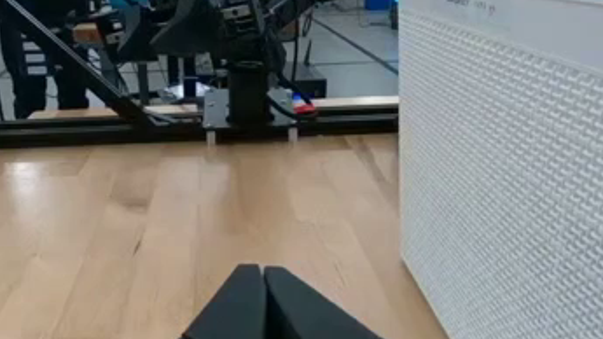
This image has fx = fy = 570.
For this image, determine the depth of the point at <561, 124>. Reply in plain English. -> The camera is 22.2cm from the point at <561, 124>.
Tell me how far it is between the point at <367, 147> and the point at <561, 124>. Reply in plain English. -> Straight line: 49.9cm.
Depth estimate for the point at <100, 180>, please. Reply in plain English. -> 60.8cm or so.
Camera-to-point at <91, 322> range? Reply in plain English. -> Somewhere near 37.0cm.
Depth reading at the point at <595, 238>? Reply in plain English. -> Its depth is about 21.0cm.
What is the depth value of the point at <374, 224>? Reply in plain English. -> Looks like 52.6cm.
